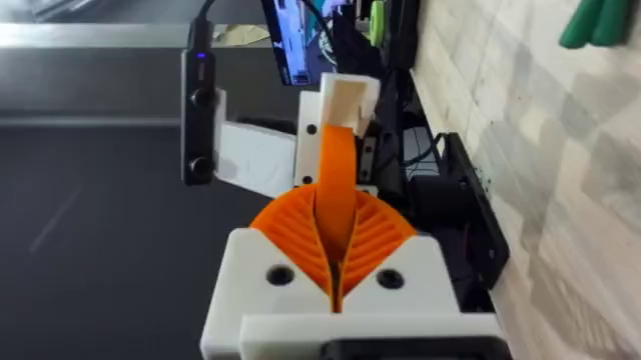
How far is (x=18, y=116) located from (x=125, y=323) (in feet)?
8.191

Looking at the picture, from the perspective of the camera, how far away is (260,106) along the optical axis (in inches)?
130.46

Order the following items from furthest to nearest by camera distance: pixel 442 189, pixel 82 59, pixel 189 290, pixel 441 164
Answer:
pixel 82 59, pixel 189 290, pixel 441 164, pixel 442 189

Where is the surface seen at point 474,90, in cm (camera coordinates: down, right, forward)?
(-9.8, 17.6, 43.0)

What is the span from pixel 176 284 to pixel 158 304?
0.143 meters

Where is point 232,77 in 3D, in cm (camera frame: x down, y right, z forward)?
(-83.5, -79.0, 316.3)

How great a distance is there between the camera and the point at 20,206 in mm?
2659

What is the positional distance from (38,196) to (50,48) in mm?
1239

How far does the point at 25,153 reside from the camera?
10.050 ft

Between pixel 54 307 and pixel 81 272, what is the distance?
230 millimetres

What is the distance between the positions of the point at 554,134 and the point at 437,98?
12.20 inches

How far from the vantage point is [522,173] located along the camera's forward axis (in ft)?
1.051

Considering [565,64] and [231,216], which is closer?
[565,64]

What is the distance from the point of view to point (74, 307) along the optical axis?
2.110 meters

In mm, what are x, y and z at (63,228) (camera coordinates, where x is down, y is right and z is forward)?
(376, -1796, 2520)

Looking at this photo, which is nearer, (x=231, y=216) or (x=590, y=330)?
(x=590, y=330)

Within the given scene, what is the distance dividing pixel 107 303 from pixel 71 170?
1369 millimetres

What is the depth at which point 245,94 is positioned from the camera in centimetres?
325.0

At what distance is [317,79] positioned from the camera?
5.906ft

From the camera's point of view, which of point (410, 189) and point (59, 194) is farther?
point (59, 194)

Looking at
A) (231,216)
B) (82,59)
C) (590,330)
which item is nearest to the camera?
(590,330)

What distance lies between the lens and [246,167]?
330 millimetres

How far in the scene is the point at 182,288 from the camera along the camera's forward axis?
7.150 feet
